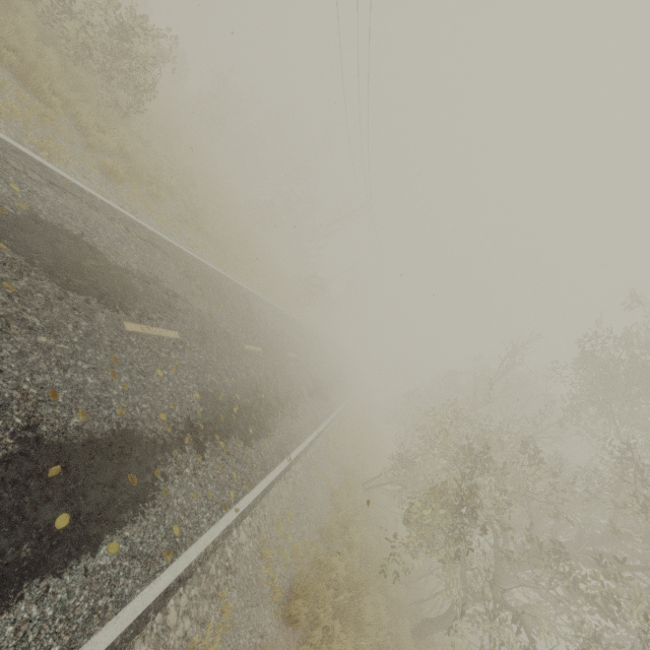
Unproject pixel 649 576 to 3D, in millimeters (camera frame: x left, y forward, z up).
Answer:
(-8580, 8594, -6647)

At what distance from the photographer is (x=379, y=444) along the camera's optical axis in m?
28.5

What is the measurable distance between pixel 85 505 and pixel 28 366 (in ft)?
5.43

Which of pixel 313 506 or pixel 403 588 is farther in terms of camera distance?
pixel 403 588

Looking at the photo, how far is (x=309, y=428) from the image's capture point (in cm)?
1250

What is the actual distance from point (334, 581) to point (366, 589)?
1517mm

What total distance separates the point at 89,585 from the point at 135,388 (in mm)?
2477

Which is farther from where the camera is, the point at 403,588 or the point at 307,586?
the point at 403,588

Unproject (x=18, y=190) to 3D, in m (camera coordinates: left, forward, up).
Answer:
(4.68, 4.96, 2.06)

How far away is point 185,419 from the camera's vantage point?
18.7ft

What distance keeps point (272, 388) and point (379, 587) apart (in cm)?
735

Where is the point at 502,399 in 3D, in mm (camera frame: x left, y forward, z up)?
(-14042, 25750, -5914)

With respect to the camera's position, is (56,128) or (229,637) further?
(56,128)

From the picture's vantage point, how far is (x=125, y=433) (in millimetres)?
4387

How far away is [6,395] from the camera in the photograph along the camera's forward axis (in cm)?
327

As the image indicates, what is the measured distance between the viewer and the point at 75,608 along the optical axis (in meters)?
2.95

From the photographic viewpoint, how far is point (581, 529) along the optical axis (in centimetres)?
1137

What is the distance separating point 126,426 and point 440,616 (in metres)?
12.8

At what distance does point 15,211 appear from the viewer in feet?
15.3

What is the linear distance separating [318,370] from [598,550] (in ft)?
46.9

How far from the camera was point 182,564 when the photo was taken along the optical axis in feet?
13.9

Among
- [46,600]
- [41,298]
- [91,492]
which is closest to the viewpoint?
[46,600]

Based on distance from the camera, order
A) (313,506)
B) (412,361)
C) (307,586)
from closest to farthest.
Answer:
(307,586) < (313,506) < (412,361)
